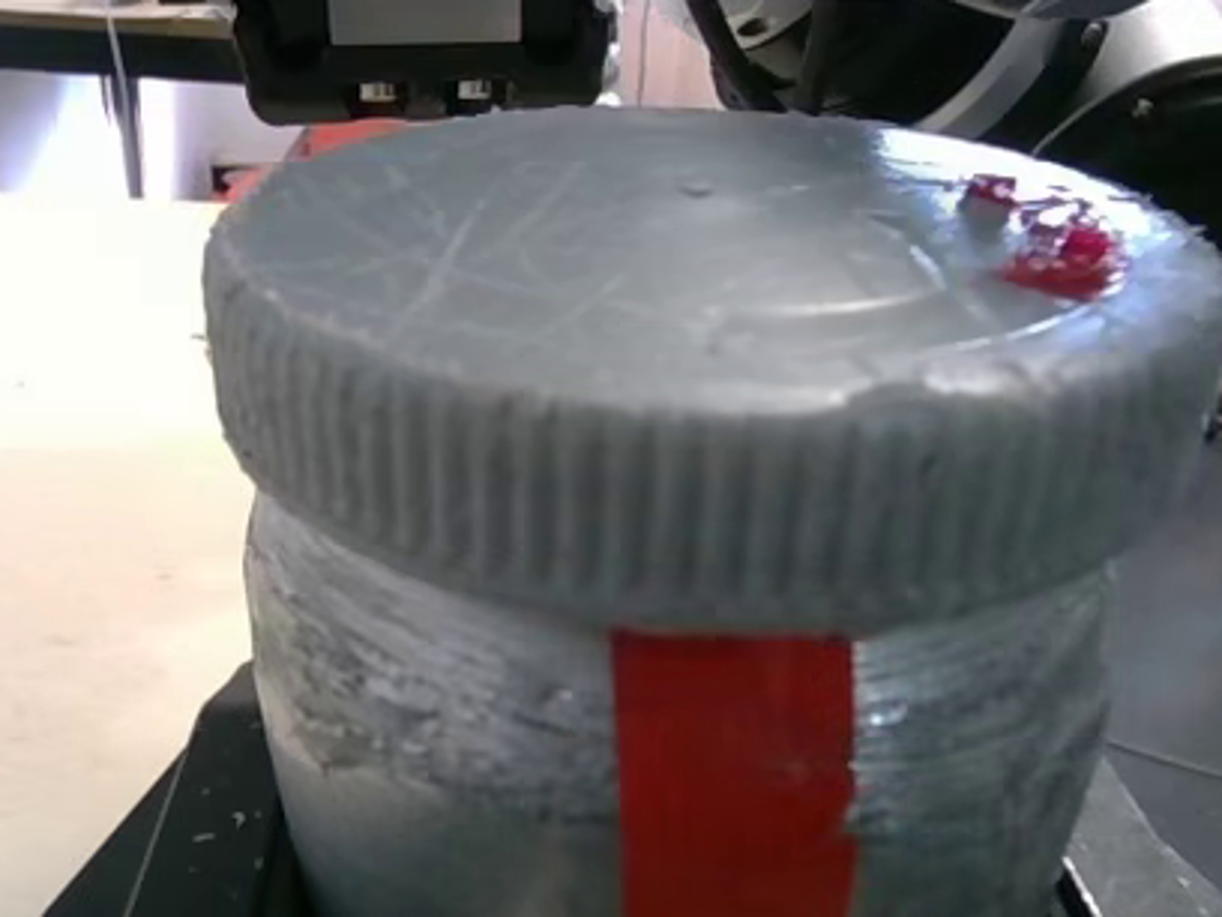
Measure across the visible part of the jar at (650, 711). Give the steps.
True span: about 4.3 cm
Edge pixels: (265, 711), (1103, 711)
Apparent span = 1103 - 265 = 838 px
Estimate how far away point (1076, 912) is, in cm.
6.4
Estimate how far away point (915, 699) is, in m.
0.05
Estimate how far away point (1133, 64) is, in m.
0.24
